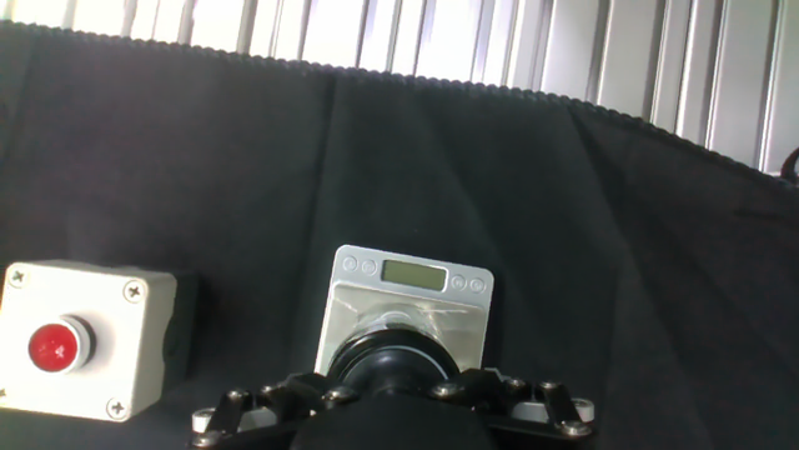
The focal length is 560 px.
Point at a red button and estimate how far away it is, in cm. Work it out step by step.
Pixel: (54, 341)
Opposite edges: (29, 348), (78, 348)
Apparent span = 78 - 29 = 49 px
True span: about 2.4 cm
Depth = focal length * true span / apparent span = 560 * 2.4 / 49 = 27.4 cm
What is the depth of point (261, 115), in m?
0.383
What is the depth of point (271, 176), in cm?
38.1
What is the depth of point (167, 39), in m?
0.385
